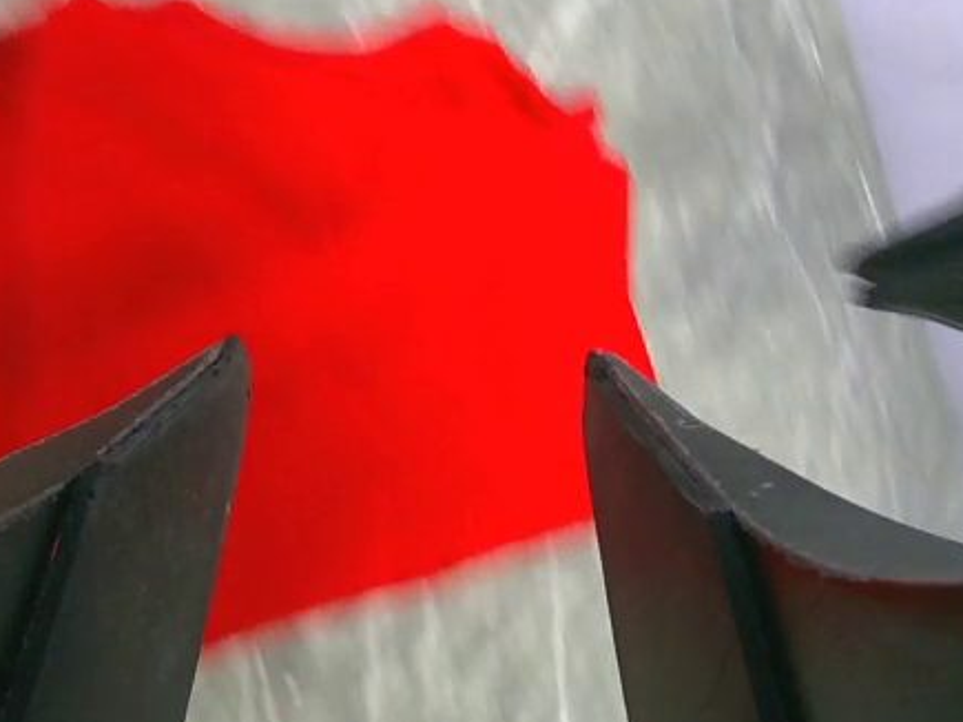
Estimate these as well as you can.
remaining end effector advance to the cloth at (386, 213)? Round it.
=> approximately 6 inches
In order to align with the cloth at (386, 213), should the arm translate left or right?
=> left
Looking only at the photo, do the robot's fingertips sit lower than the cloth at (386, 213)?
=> yes
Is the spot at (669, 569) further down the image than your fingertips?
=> yes
